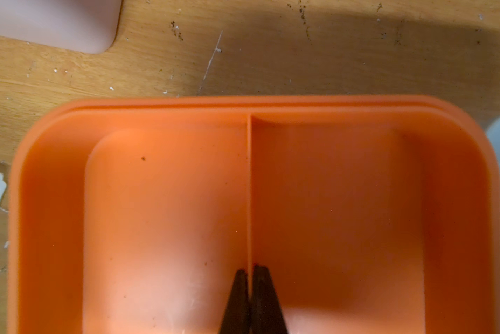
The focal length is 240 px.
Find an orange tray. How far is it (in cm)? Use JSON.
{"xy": [347, 192], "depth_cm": 11.1}
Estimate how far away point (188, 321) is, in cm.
11.2
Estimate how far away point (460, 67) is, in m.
0.215
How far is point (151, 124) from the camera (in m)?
0.104
